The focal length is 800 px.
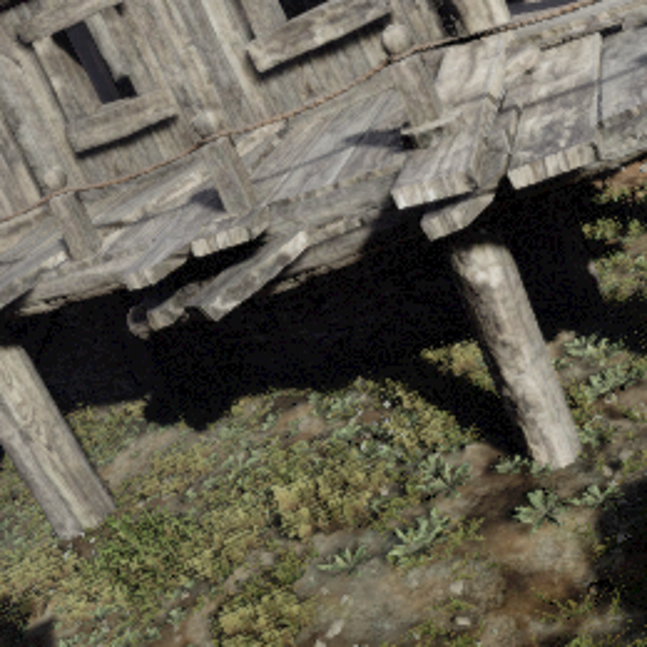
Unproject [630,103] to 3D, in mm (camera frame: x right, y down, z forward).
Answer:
(1751, -1293, 5037)

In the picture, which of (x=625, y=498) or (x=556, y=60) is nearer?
(x=625, y=498)

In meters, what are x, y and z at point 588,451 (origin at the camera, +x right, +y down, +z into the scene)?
(1.93, 0.97, 6.35)

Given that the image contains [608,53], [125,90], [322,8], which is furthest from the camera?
[125,90]

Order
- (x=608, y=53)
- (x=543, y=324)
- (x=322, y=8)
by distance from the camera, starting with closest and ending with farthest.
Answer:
(x=608, y=53) < (x=322, y=8) < (x=543, y=324)

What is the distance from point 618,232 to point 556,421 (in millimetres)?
3634

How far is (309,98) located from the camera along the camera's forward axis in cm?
781

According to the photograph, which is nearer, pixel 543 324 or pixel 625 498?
pixel 625 498

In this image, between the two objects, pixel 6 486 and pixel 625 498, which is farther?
pixel 6 486

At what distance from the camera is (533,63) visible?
259 inches

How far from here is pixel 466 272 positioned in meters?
5.81

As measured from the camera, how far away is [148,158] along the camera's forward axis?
8.56m

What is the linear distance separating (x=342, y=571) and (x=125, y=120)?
5151mm

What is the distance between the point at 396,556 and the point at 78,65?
20.3ft

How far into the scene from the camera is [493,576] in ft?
18.5

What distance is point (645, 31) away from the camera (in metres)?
6.52

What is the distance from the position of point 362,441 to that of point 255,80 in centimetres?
366

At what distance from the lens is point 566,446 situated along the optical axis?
6.27 metres

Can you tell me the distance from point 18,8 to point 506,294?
604cm

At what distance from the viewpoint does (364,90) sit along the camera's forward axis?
25.0ft

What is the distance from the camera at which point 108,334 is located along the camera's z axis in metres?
9.62

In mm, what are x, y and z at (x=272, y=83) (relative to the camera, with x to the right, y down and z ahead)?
(-551, -2347, 7828)

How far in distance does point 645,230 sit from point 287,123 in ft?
12.8
